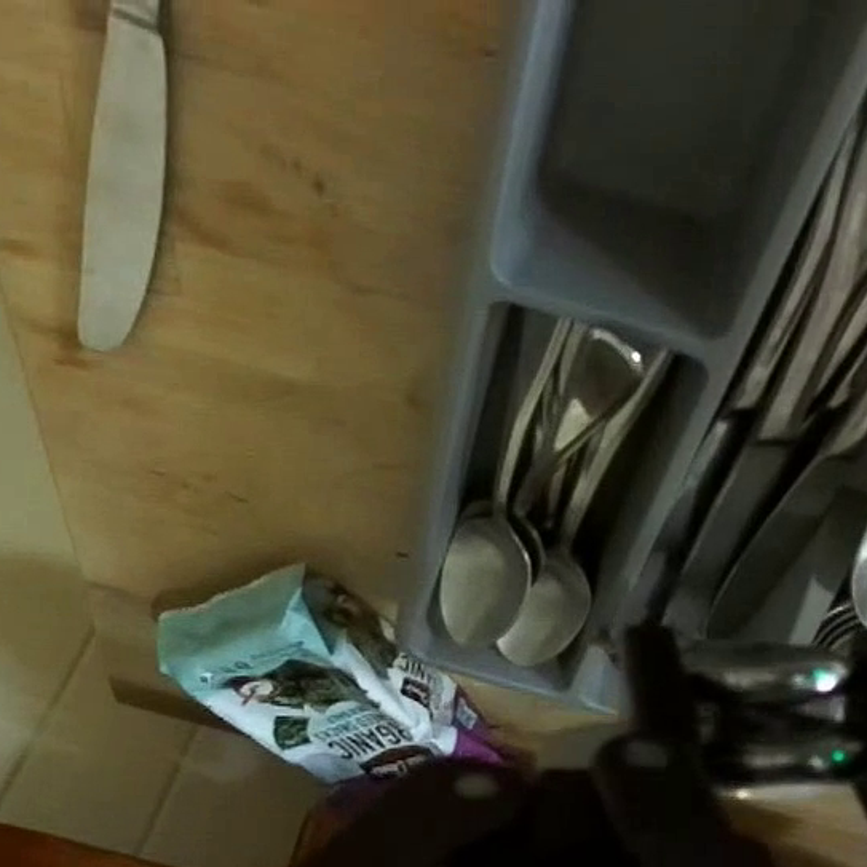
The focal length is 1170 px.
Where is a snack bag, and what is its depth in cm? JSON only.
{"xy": [315, 687], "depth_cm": 48.6}
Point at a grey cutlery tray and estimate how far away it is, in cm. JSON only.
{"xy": [676, 128], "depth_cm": 29.2}
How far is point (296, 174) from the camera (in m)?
0.33
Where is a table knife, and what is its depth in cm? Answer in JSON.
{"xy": [126, 176], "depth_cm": 33.9}
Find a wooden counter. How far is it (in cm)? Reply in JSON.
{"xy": [267, 288], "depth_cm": 36.7}
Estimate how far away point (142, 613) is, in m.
0.54
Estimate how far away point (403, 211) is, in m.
0.33
